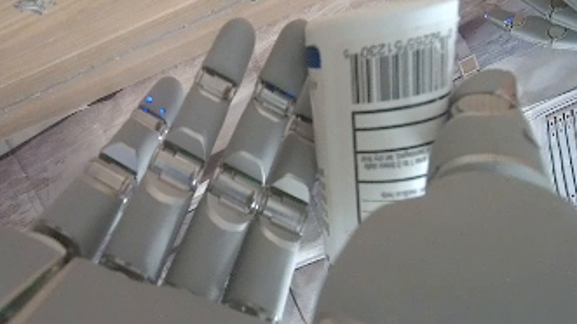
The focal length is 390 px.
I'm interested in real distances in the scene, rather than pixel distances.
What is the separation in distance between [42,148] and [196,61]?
319 millimetres

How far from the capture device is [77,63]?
34.9cm

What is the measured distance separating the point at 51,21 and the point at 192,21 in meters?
0.189

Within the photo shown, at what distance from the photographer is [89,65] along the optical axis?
377mm

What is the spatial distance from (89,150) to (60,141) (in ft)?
0.186

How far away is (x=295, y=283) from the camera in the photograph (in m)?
0.708

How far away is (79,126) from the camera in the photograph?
63.9cm

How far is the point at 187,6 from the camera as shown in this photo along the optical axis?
0.339 meters

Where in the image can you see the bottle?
(391, 103)

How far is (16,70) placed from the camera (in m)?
0.282

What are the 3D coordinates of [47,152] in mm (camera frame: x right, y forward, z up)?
(-441, 642, 18)

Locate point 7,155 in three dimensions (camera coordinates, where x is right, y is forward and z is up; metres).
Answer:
(-0.522, 0.636, 0.013)

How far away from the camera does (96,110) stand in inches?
25.15

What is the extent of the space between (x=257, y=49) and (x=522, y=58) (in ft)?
1.389

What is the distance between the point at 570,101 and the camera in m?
0.741
